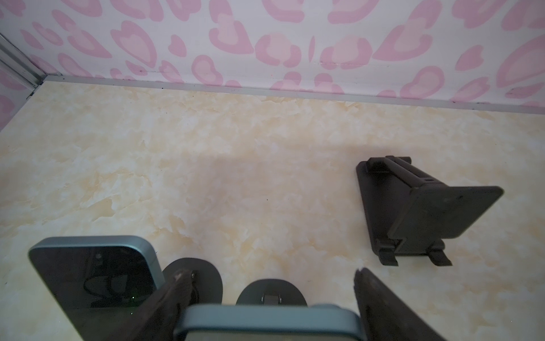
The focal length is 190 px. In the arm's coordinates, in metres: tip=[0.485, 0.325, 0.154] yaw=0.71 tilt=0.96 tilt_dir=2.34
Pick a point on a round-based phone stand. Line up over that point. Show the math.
Round-based phone stand: at (271, 290)
Spot straight below the gripper: (278, 280)
Error right in the image ≈ -0.008 m
Error up in the image ≈ -0.009 m
Image right, in the arm's axes = (cos(yaw), sin(yaw)) = (cos(0.71), sin(0.71)) = (0.758, 0.652)
Image up, in the arm's axes = (-sin(yaw), cos(yaw)) = (-0.652, 0.758)
Move = error right × image right + error up × image up = -0.008 × (0.758, 0.652) + (-0.009) × (-0.652, 0.758) = (0.000, -0.012) m
New position = tip + move = (0.485, 0.325) + (0.000, -0.012) = (0.485, 0.313) m
Distance to move = √(0.000² + (-0.012)²) = 0.012 m
Lined up before the move (within 0.02 m)? 0.012 < 0.02, so yes
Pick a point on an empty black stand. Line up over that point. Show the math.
Empty black stand: at (413, 212)
Spot straight below the gripper: (278, 280)
Error right in the image ≈ 0.120 m
Error up in the image ≈ 0.047 m
Image right, in the arm's axes = (cos(yaw), sin(yaw)) = (cos(0.71), sin(0.71)) = (0.758, 0.652)
Image up, in the arm's axes = (-sin(yaw), cos(yaw)) = (-0.652, 0.758)
Move = error right × image right + error up × image up = 0.120 × (0.758, 0.652) + 0.047 × (-0.652, 0.758) = (0.060, 0.114) m
New position = tip + move = (0.485, 0.325) + (0.060, 0.114) = (0.545, 0.439) m
Distance to move = √(0.060² + 0.114²) = 0.129 m
Lined up before the move (within 0.02 m)? 0.129 ≥ 0.02, so no
